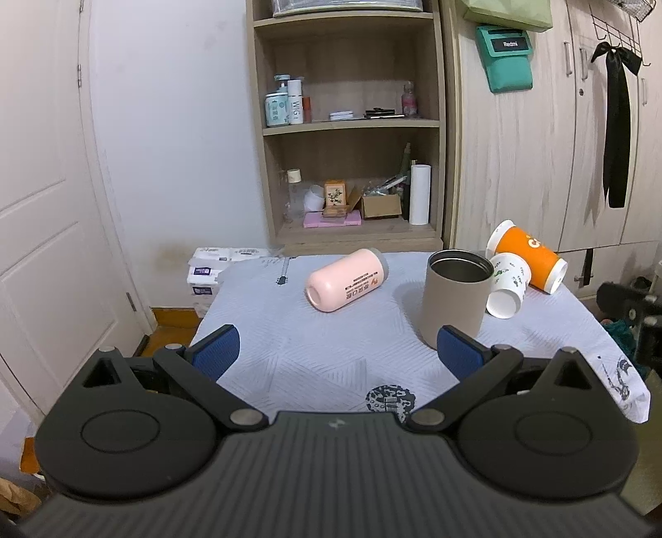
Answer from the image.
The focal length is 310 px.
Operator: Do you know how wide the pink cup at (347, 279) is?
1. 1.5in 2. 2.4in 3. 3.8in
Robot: 2
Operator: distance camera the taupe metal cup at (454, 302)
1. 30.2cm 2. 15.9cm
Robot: 1
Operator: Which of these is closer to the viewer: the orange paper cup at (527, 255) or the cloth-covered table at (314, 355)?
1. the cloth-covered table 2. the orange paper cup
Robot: 1
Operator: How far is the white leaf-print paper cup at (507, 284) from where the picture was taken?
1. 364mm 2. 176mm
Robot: 1
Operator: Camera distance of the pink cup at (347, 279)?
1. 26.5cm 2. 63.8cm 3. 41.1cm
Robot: 3
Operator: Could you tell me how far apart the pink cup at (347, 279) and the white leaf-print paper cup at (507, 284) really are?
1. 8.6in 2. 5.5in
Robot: 1
